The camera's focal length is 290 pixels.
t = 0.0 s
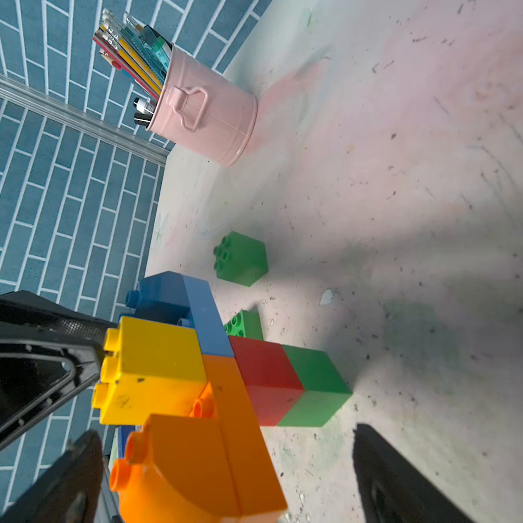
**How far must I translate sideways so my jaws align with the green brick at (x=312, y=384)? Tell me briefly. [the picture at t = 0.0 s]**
For the green brick at (x=312, y=384): 5 cm to the right.

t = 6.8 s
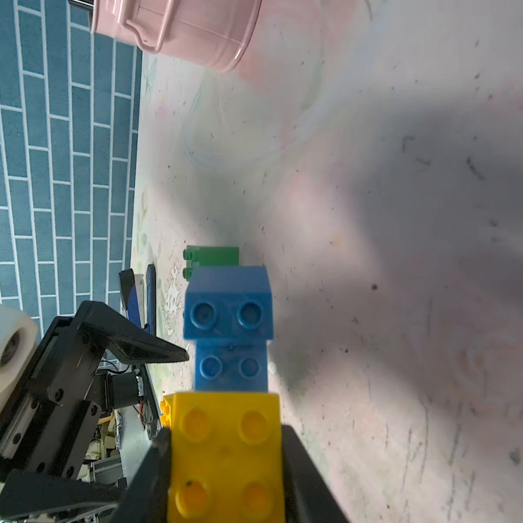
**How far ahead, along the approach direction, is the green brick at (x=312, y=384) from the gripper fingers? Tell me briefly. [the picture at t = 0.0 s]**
The green brick at (x=312, y=384) is 6 cm ahead.

